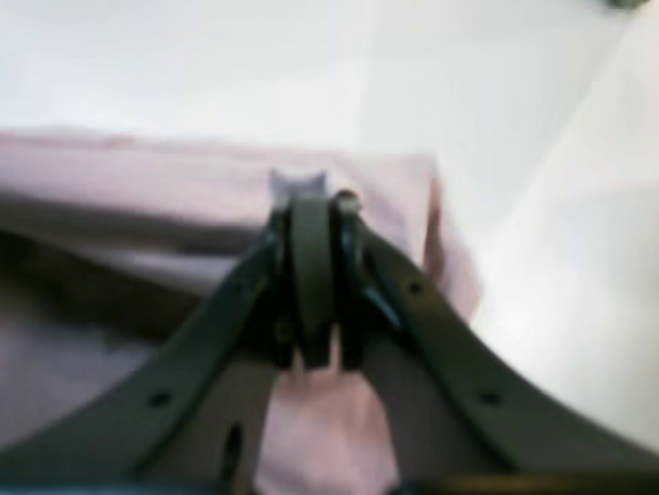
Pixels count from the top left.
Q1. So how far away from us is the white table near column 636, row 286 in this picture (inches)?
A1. 9.2 in.

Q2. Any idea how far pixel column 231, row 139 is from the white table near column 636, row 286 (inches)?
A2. 9.7 in.

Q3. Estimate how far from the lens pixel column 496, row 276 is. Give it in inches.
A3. 8.9 in.

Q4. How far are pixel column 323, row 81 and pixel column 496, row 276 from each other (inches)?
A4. 6.1 in.

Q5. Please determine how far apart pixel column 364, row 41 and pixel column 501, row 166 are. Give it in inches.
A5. 4.8 in.

